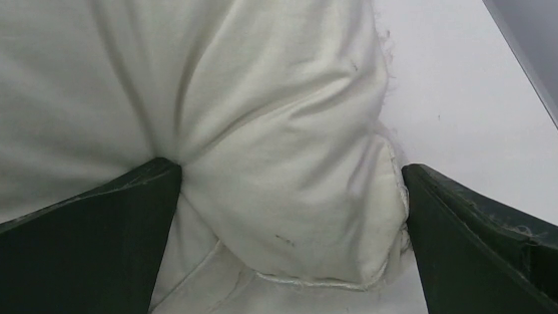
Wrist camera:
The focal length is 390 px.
- measured fingertip distance to the white pillow seen at (187, 25): 66 mm
